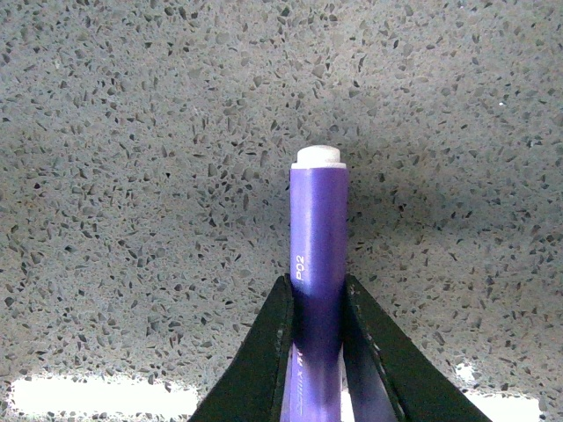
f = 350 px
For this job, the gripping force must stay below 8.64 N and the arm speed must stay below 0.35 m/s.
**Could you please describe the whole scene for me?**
A slim purple stick with a white tip, which looks like a pen or marker, is between two dark gripper fingers. Behind it is a grey, speckled surface. There are bright white patches along the bottom of the view.

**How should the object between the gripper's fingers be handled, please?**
Grip gently around its middle.

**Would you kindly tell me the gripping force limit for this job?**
The gripping force must stay below 8.64 N.

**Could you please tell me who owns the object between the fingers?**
I'm sorry, but the photo can't tell me who owns it.

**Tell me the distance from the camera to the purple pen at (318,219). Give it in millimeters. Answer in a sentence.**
The depth of the purple pen at (318,219) is 89 millimetres.

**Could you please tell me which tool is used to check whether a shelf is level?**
A spirit level.

